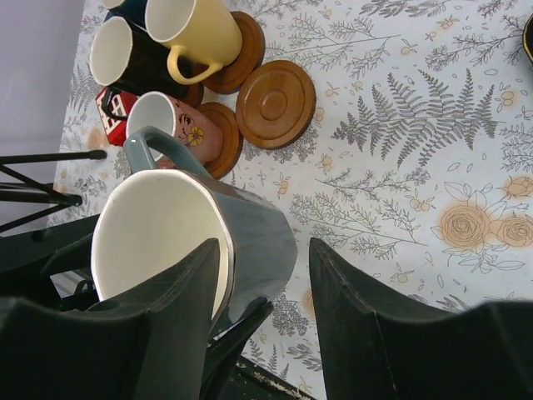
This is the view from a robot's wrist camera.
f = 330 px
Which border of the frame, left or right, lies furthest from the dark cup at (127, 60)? Right
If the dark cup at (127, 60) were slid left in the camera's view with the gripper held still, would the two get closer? No
